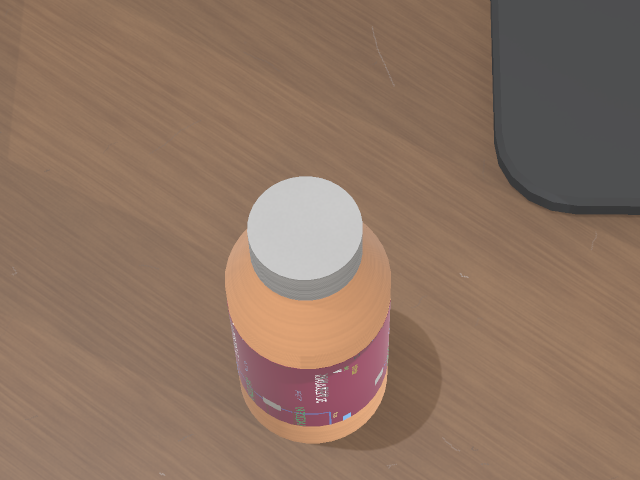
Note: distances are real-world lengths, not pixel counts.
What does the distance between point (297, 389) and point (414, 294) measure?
7.5 cm

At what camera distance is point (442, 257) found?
0.58m

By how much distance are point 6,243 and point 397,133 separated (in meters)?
0.13

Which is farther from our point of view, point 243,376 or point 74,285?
point 74,285

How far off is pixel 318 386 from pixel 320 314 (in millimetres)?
36

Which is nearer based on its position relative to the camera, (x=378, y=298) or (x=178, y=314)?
(x=378, y=298)

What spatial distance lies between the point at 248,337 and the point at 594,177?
144 millimetres

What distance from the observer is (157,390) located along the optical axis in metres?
0.57

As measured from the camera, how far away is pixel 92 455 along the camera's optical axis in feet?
1.83

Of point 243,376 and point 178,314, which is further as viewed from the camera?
point 178,314

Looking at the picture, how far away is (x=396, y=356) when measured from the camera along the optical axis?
0.57 metres

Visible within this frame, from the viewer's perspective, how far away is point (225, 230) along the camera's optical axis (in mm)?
590

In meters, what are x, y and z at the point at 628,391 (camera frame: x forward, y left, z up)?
(0.564, -0.095, -0.046)

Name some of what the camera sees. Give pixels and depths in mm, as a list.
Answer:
- bottle [309, 312]: 485 mm

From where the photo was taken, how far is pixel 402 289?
58.0cm

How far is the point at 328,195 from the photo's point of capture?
0.48 metres

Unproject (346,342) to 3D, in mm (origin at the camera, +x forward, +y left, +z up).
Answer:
(495, -7, -28)

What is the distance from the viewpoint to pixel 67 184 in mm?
598
